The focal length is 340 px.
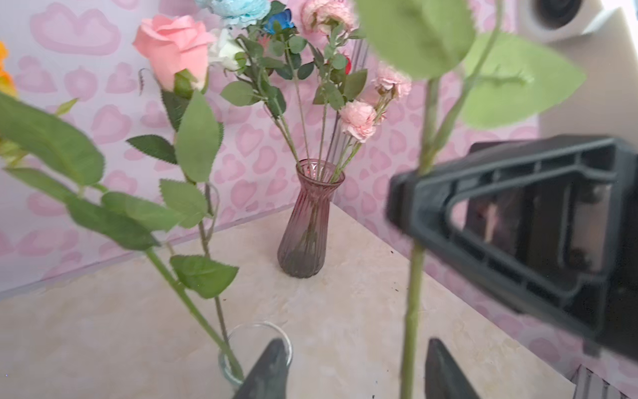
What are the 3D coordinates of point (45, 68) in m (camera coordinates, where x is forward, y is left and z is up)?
(0.492, 0.375, 0.172)

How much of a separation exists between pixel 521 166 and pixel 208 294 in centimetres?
20.6

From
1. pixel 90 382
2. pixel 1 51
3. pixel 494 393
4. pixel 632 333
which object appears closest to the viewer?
pixel 632 333

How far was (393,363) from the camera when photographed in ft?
1.948

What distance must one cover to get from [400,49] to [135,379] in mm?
555

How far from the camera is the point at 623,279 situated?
10.8 cm

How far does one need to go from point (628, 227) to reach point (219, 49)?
47.3cm

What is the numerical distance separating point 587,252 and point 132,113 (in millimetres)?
649

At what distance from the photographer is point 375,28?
8.9 cm

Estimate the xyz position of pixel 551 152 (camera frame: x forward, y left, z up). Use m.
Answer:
(0.103, -0.077, 0.014)

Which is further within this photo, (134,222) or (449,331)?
(449,331)

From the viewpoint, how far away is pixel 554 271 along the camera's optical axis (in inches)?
4.45

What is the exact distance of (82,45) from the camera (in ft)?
1.657

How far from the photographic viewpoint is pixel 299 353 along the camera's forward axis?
22.80 inches

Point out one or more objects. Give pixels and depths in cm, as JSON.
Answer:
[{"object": "pink rose", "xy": [171, 46], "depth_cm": 26.0}]

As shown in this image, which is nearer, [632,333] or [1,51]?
[632,333]

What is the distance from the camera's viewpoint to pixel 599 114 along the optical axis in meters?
0.126

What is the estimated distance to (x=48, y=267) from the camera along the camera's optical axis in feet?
2.043
